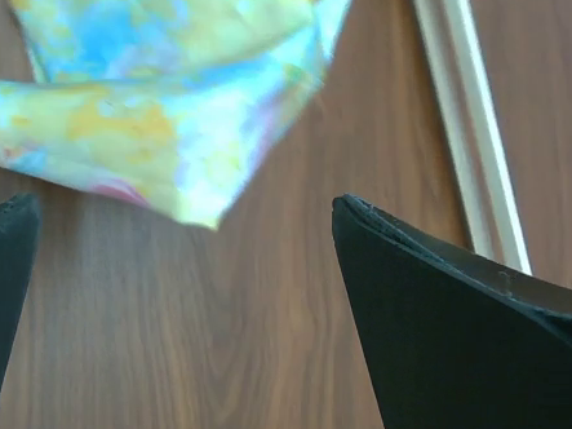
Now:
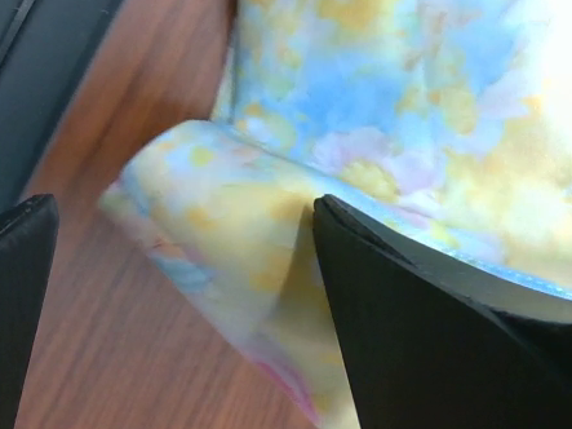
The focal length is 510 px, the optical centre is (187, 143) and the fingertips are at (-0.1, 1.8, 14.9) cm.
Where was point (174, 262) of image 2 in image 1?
[22, 157]
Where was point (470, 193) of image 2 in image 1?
[197, 48]
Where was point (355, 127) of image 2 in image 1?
[120, 50]
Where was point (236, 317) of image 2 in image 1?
[72, 167]
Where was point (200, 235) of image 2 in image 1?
[27, 130]
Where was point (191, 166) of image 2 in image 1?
[2, 97]
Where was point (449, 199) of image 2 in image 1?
[190, 59]
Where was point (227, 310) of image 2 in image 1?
[64, 167]
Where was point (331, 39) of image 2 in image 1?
[75, 5]
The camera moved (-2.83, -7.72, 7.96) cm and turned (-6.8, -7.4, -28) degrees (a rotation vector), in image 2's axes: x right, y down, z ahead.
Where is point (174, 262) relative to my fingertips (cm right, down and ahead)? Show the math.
In image 1: (22, 157)
Lens distortion: small
Without the rotation = (22, 157) rotated by (6.8, 7.4, 28) degrees = (115, 37)
Disparity in y = 37 - 262 = -225 px
Pixels from centre = 37 - 143 = -106 px
Depth = (focal length × move down - pixels from centre × move ahead) / disparity = (510 × (-7.72) - (-106) × 7.96) / (-225) = (-3937.2 - (-843.76)) / (-225) = -3093.44 / (-225) = 13.7 cm
Right of the camera = (x - centre x) × depth / focal length = (174 - 187) × 13.7 / 510 = -0.3 cm
Down from the camera = (y - centre y) × depth / focal length = (262 - 143) × 13.7 / 510 = 3.2 cm
Offset = (right, down, depth) - fingertips = (-0.3, 3.2, 13.7) - (-0.1, 1.8, 14.9) = (-0.2, 1.4, -1.2) cm
Between the fingers? yes
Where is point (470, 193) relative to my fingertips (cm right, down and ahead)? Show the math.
In image 1: (197, 48)
Lens distortion: small
Without the rotation = (197, 48) rotated by (6.8, 7.4, 28) degrees = (323, 17)
Disparity in y = 17 - 193 = -176 px
Pixels from centre = 17 - 143 = -126 px
Depth = (focal length × move down - pixels from centre × move ahead) / disparity = (510 × (-7.72) - (-126) × 7.96) / (-176) = (-3937.2 - (-1002.96)) / (-176) = -2934.24 / (-176) = 16.7 cm
Right of the camera = (x - centre x) × depth / focal length = (470 - 187) × 16.7 / 510 = 9.3 cm
Down from the camera = (y - centre y) × depth / focal length = (193 - 143) × 16.7 / 510 = 1.6 cm
Offset = (right, down, depth) - fingertips = (9.3, 1.6, 16.7) - (-0.1, 1.8, 14.9) = (9.4, -0.2, 1.8) cm
Between the fingers? no
